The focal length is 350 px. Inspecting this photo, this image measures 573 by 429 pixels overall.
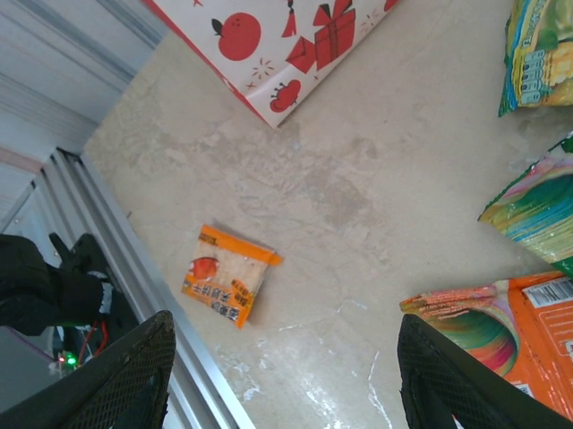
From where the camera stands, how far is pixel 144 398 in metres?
0.08

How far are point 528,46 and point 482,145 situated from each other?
0.07 metres

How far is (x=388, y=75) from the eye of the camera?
13.25 inches

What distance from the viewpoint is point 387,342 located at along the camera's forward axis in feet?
0.89

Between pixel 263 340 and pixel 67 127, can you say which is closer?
pixel 263 340

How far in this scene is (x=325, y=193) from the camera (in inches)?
13.15

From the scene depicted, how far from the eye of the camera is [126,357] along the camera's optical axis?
70 mm

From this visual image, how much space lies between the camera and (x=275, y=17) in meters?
0.28

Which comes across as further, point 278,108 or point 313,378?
point 278,108

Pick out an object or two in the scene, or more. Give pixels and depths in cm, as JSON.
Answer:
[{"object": "green-yellow packet", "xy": [537, 54], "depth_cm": 24.9}, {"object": "larger orange packet", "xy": [510, 313], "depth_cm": 21.9}, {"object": "small orange packet", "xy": [228, 274], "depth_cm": 34.5}, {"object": "striped green packet", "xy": [533, 210], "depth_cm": 22.6}]

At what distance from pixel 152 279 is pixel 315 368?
226 millimetres

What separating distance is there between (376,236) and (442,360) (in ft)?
0.77

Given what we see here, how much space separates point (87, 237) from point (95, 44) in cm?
30.9

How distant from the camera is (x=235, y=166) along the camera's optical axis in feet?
1.30

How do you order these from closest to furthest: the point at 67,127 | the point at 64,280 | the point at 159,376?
the point at 159,376, the point at 64,280, the point at 67,127

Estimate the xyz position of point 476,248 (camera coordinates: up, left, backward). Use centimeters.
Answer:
(-2.7, -14.3, -26.1)

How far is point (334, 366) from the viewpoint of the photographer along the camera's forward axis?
286mm

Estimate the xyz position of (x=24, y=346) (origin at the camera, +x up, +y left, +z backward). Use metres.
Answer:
(-0.191, 0.371, -0.499)
